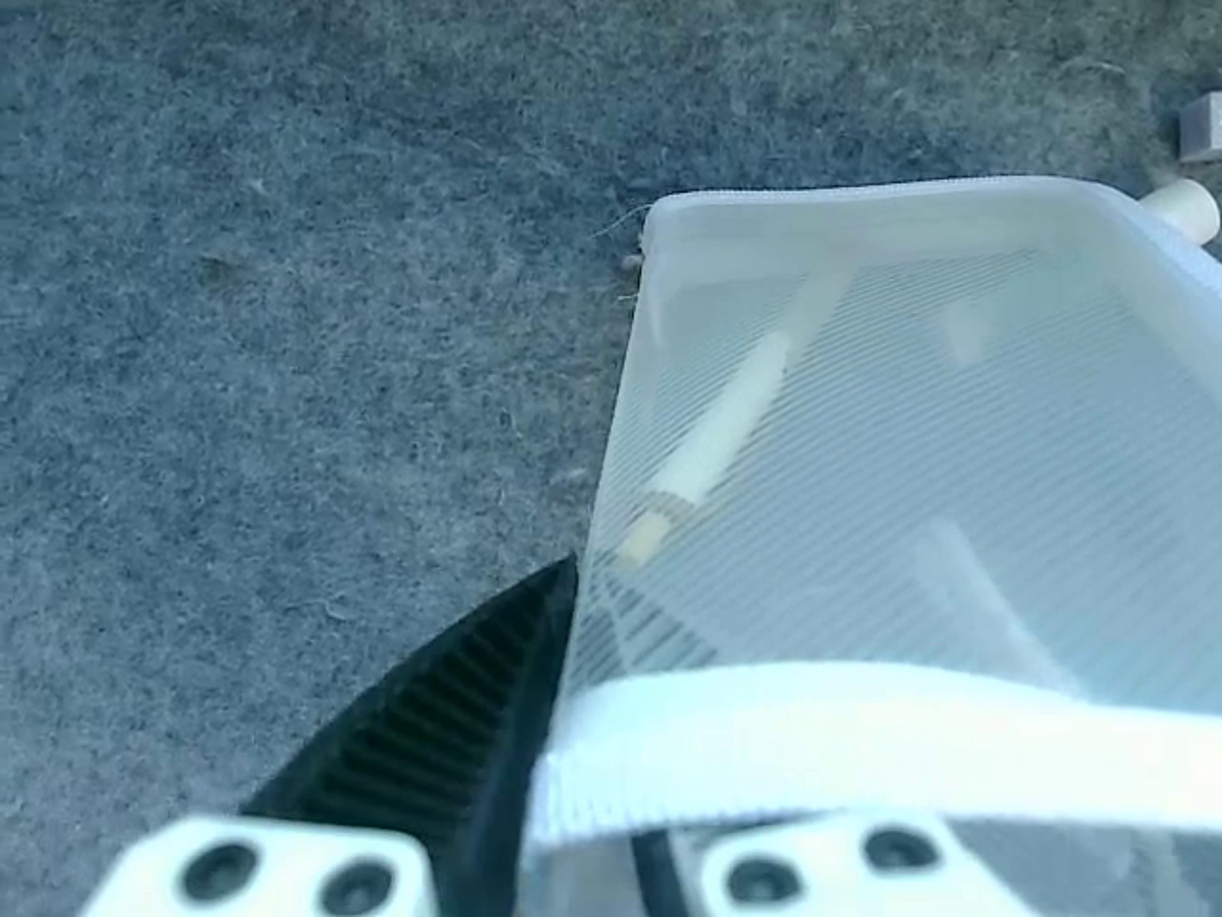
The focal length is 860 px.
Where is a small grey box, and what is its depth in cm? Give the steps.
Location: (1203, 115)
Edges: (1200, 98), (1200, 161)
Span in pixels = 161 - 98 = 63 px
Real span ≈ 1.7 cm
Depth = focal length * real span / span in pixels = 860 * 1.7 / 63 = 23.2 cm
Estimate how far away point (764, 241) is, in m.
0.246
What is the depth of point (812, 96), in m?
0.251
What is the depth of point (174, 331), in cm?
26.8
